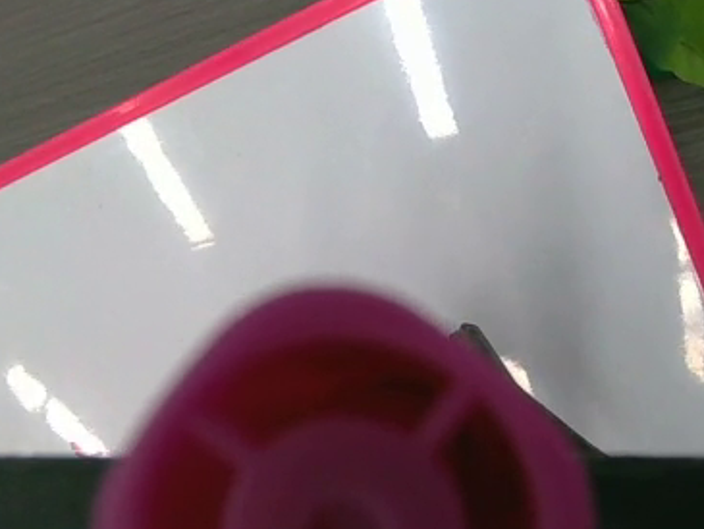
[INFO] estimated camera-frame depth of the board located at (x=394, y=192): 19 centimeters
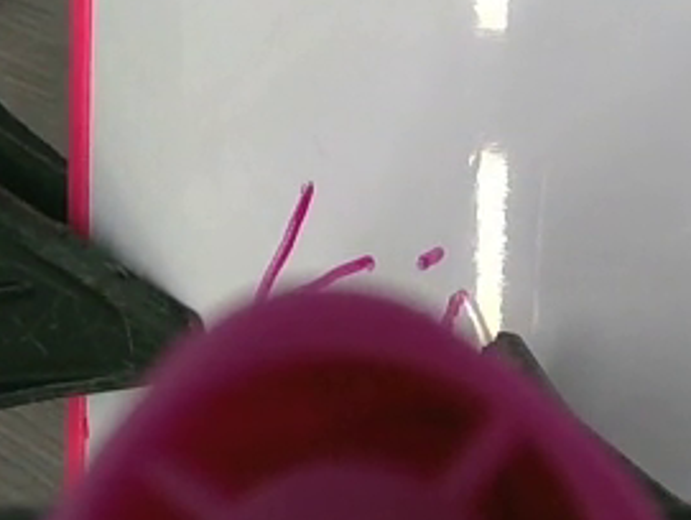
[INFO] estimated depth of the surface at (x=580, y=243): 17 centimeters
